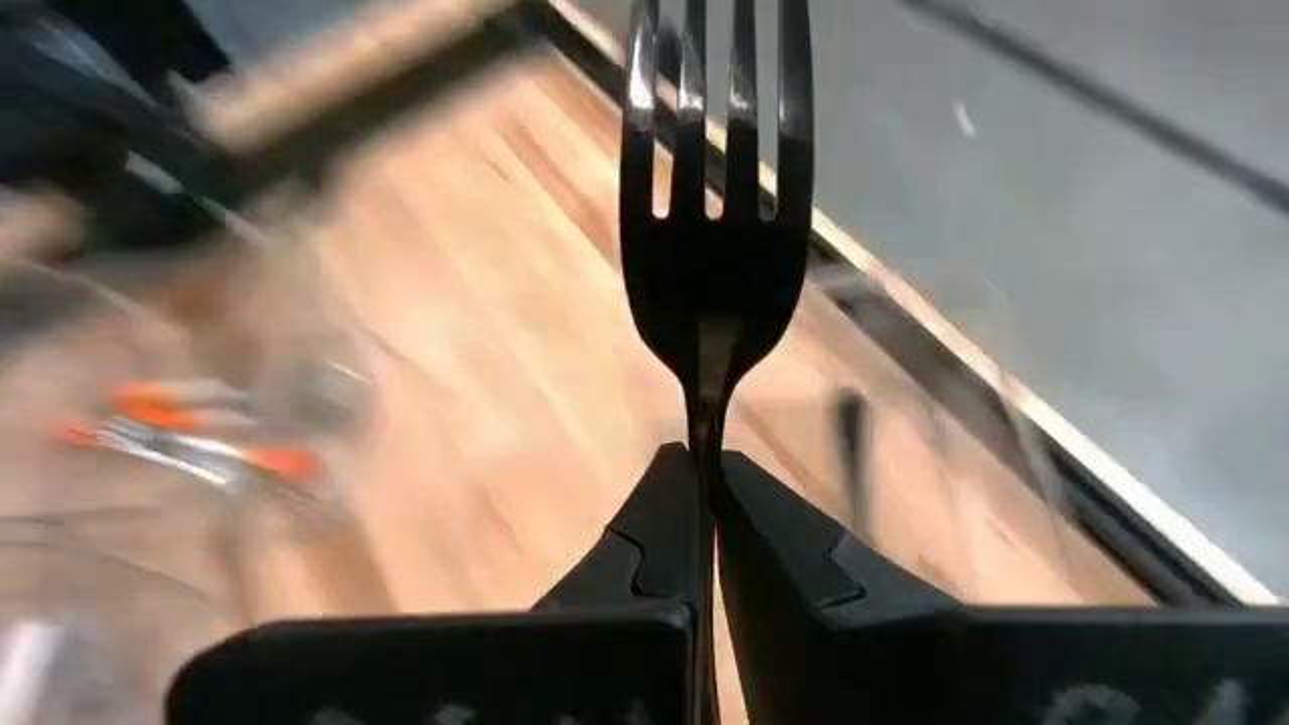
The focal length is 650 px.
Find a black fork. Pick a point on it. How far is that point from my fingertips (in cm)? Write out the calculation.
Where the fingertips would meet: pixel (720, 472), depth ≈ 10.9 cm
Black fork: pixel (713, 270), depth ≈ 9.5 cm
Forward = object depth − fingertip depth = 9.5 − 10.9 = -1.4 cm
Right of the fingertips ≈ -0.2 cm
Down from the fingertips ≈ -3.2 cm
Distance = √(forward² + right² + down²) = √((-1.4)² + (-0.2)² + (-3.2)²) = 3.5 cm
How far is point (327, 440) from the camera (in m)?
0.421
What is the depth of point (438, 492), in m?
0.396
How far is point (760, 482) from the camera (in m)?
0.091
